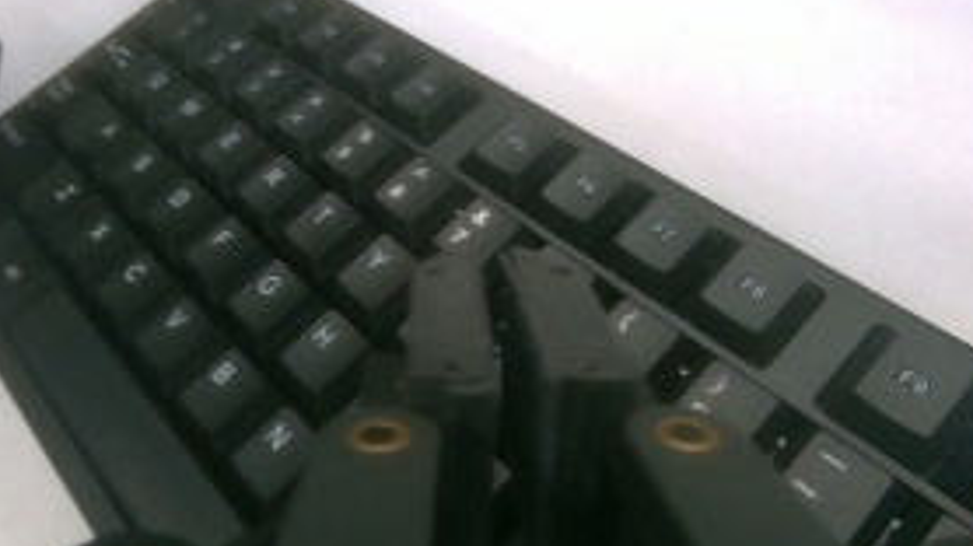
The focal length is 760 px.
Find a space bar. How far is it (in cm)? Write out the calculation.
Location: (148, 470)
Opposite edges: (85, 459), (151, 408)
Size in pixels = √((151 - 85)² + (459 - 408)²) = 83 px
Real size ≈ 1.6 cm
Distance = focal length · real size / size in pixels = 760 · 1.6 / 83 = 14.7 cm
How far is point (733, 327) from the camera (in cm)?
13.1
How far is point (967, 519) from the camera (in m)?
0.110
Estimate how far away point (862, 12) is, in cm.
19.6
